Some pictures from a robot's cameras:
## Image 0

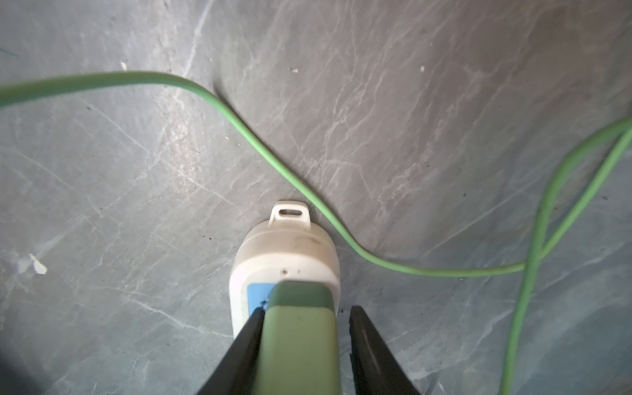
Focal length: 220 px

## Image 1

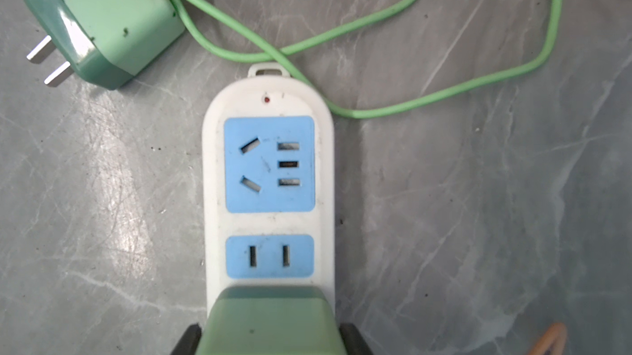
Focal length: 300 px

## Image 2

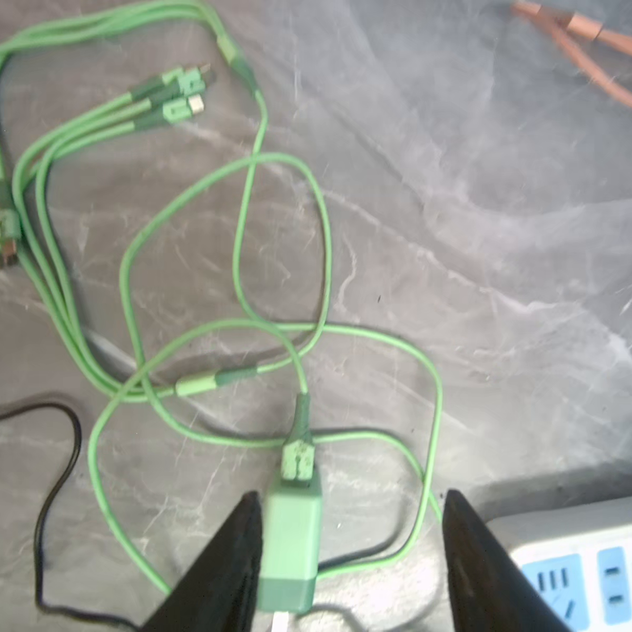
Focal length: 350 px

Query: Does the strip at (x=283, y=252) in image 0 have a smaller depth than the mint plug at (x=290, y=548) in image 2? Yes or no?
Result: yes
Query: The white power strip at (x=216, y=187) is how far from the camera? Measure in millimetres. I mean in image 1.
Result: 115 mm
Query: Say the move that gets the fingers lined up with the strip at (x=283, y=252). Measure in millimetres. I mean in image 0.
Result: left by 11 mm, up by 25 mm
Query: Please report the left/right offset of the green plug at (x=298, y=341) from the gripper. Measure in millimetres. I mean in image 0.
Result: left by 4 mm
